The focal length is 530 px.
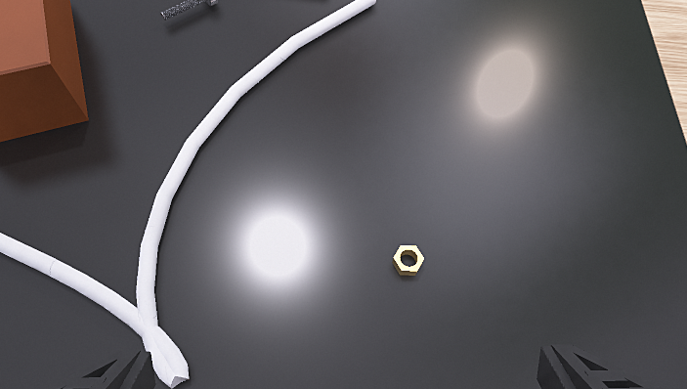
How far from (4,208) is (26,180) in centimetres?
1.3

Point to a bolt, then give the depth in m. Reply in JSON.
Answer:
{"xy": [193, 2], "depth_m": 0.243}

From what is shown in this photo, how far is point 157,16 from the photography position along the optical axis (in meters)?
0.25

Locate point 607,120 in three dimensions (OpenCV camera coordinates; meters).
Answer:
(0.114, -0.032, 0.227)

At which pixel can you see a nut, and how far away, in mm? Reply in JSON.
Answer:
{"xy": [411, 252], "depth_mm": 193}

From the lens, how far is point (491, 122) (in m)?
0.23

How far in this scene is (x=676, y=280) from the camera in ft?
0.64

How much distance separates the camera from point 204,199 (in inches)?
8.04

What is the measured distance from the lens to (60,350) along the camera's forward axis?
17.8 cm

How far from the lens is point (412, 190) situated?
20.9 centimetres

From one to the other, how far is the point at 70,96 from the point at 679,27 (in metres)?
1.75

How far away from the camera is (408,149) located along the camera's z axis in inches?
8.56

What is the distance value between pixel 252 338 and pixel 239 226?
0.04m

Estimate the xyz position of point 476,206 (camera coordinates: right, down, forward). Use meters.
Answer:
(0.052, 0.005, 0.206)

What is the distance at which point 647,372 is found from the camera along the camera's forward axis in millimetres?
180

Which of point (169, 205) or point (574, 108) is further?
point (574, 108)

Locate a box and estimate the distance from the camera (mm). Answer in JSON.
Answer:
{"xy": [5, 46], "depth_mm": 190}

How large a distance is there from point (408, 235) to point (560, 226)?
0.06 meters
